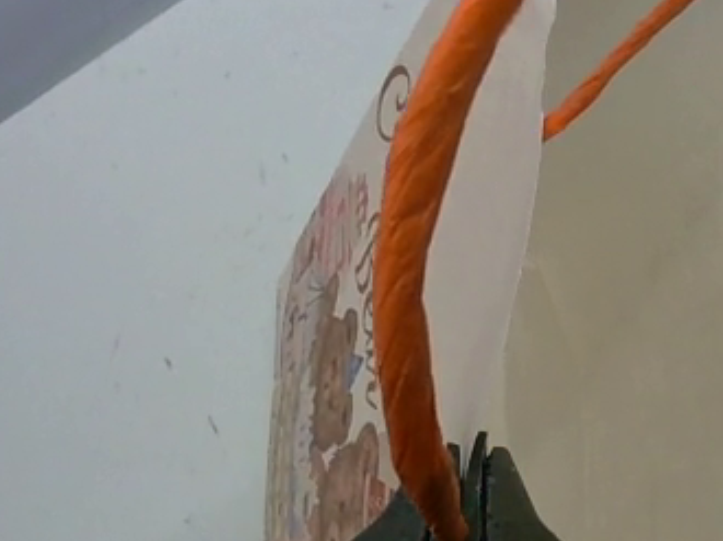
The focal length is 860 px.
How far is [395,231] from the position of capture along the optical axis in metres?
0.062

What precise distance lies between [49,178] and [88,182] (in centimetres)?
3.1

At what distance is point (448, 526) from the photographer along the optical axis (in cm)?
10.2

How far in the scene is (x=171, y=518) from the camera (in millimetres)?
458

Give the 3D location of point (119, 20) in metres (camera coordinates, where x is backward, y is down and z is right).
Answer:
(-0.615, -0.162, -0.155)

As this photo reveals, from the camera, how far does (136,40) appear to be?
597mm

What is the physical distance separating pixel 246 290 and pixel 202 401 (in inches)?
2.59

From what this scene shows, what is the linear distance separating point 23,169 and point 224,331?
0.197 metres

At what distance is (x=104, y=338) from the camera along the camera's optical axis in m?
0.519

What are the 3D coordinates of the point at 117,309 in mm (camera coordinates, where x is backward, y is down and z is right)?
(-523, 24, -138)

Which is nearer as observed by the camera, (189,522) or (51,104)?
(189,522)

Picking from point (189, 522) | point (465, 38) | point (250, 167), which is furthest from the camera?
point (250, 167)

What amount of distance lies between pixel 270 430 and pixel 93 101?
265mm

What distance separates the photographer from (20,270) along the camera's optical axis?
56.2 cm

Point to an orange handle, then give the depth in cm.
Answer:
(430,204), 6.1 cm

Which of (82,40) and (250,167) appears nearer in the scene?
(250,167)

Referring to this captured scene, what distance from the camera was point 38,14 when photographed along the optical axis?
61.3cm

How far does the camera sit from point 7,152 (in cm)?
60.3
